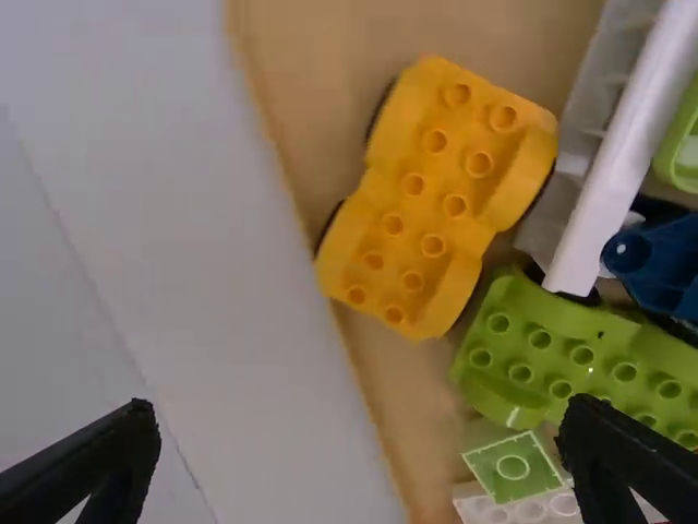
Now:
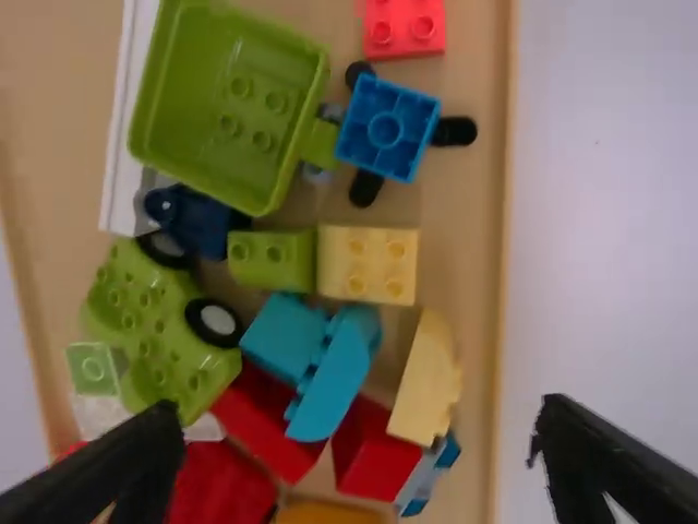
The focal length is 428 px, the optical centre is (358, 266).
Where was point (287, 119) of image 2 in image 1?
out of view
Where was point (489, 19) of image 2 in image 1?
out of view
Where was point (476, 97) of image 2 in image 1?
out of view
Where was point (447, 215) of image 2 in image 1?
out of view
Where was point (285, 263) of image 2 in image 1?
out of view
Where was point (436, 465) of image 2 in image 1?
out of view
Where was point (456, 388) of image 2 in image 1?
out of view
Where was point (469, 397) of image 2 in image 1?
out of view
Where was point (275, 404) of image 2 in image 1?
out of view
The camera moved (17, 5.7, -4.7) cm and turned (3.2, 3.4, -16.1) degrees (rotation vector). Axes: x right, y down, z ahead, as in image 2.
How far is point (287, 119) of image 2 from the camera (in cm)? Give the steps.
In image 1: out of view, so can't triangulate
Depth ≈ 17.1 cm
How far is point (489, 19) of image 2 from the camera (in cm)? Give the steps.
In image 1: out of view, so can't triangulate
Depth ≈ 16.5 cm
